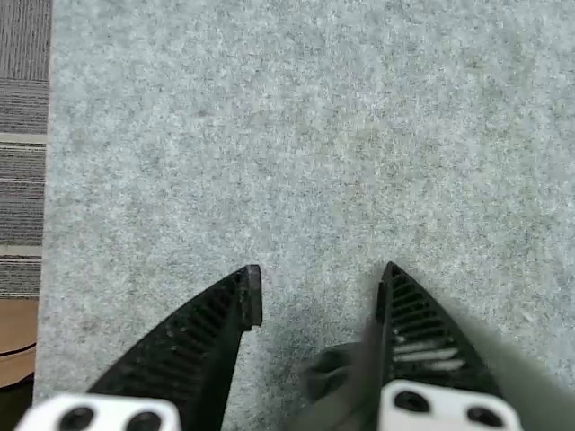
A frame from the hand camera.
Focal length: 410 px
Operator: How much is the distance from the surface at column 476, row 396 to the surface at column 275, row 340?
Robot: About 5.9 inches apart.
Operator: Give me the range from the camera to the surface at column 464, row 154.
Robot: I'd estimate 9.4 inches.
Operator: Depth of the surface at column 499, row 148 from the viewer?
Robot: It's about 9.5 inches away.
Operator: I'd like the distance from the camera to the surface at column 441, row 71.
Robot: Its depth is about 9.5 inches.
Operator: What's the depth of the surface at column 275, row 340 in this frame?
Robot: I'd estimate 8.6 inches.
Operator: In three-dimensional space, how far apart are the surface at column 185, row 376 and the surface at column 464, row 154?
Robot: Around 8.3 inches, point to point.
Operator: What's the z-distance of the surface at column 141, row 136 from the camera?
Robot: The surface at column 141, row 136 sits about 8.8 inches away.
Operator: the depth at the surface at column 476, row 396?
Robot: Depth: 3.0 inches.
